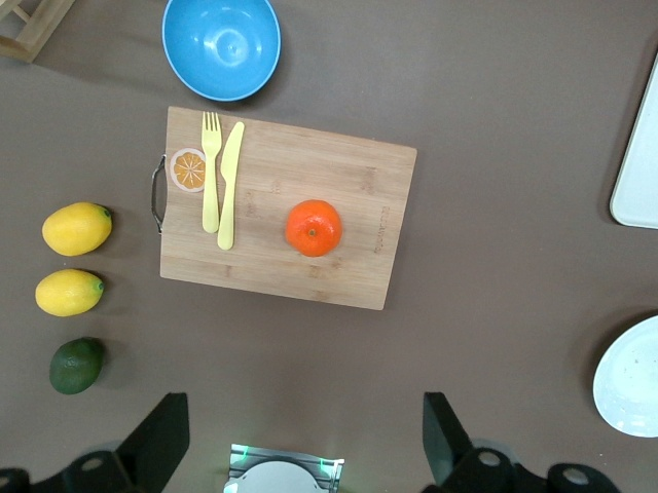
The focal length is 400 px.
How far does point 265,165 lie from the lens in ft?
1.744

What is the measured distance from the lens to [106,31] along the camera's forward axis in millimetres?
490

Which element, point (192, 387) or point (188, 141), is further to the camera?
point (192, 387)

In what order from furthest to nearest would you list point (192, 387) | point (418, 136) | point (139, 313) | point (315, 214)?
point (192, 387), point (139, 313), point (418, 136), point (315, 214)

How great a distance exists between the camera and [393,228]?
56.0cm

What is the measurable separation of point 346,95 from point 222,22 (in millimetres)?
174

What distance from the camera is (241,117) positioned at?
1.718ft

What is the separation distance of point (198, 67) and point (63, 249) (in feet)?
0.950

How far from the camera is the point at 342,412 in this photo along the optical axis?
64.9 centimetres

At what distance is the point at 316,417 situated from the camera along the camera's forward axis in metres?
0.650

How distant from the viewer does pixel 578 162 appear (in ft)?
1.799

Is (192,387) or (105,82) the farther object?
(192,387)

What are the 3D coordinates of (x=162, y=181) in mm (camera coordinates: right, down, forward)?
(-229, -94, 538)

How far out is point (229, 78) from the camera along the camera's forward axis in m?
0.494

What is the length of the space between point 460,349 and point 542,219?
9.10 inches

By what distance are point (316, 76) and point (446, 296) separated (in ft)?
1.186

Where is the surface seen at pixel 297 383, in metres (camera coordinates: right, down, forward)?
(-0.055, 0.211, 0.632)
